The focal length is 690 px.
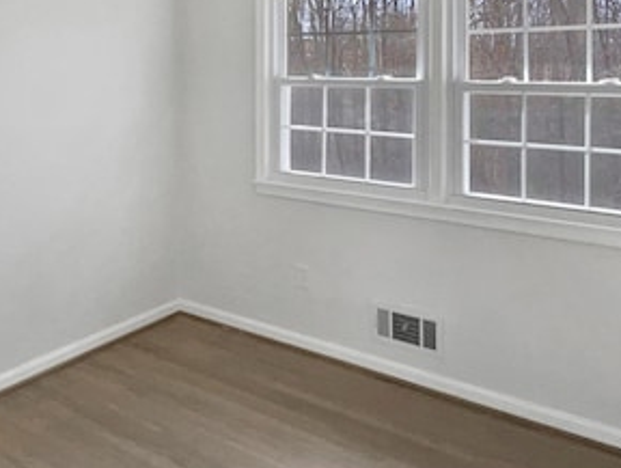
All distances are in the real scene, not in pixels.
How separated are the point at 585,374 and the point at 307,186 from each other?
5.10ft

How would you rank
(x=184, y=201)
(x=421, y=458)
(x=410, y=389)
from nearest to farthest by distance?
(x=421, y=458), (x=410, y=389), (x=184, y=201)

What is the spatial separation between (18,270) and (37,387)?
1.90ft

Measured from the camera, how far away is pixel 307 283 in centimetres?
389

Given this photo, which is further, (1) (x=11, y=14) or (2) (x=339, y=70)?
(2) (x=339, y=70)

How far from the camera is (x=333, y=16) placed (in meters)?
3.70

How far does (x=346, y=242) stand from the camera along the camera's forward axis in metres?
3.74

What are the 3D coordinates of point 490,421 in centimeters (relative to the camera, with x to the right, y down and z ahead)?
(77, 82, 333)

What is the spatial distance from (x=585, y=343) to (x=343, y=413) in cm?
106

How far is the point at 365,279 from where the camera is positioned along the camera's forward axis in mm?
3710

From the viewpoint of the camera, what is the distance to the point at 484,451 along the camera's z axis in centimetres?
306

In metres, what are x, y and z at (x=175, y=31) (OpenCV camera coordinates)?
(-0.83, -1.25, 4.08)

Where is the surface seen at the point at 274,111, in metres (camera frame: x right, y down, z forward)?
(-0.22, -0.71, 3.92)

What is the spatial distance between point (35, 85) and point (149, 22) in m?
0.95

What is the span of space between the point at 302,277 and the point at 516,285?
1.12 meters

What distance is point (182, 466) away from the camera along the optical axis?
8.99 feet

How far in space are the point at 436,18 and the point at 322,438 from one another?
1989 mm

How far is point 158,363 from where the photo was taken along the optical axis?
3639mm

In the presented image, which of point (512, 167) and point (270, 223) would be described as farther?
point (270, 223)

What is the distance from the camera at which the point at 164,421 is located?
10.1 ft

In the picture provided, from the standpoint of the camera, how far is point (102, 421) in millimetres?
3013

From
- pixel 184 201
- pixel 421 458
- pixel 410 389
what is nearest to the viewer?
pixel 421 458

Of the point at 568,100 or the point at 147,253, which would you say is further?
the point at 147,253
